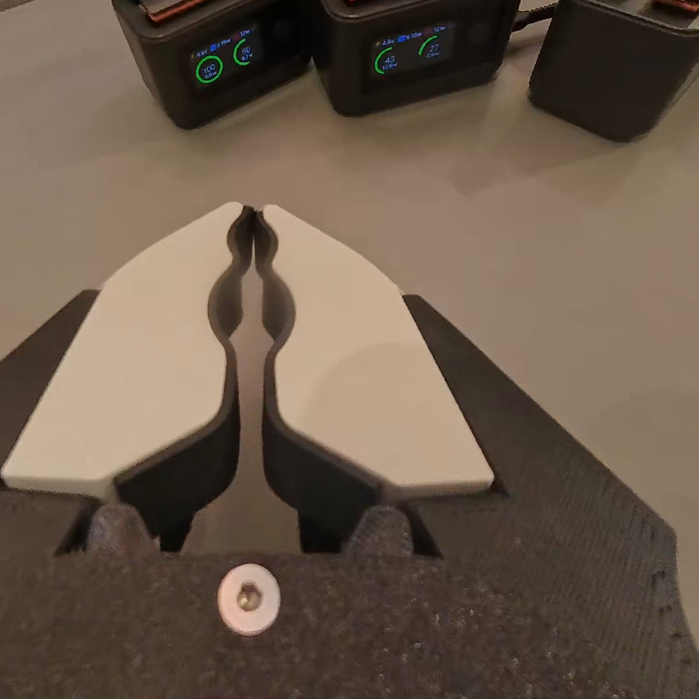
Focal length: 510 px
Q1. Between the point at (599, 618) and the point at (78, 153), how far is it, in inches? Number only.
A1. 9.2

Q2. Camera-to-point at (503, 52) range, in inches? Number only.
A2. 8.1

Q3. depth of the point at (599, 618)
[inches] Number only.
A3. 2.5

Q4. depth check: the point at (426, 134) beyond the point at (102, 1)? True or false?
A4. False

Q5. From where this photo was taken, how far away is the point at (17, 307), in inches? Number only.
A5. 7.0

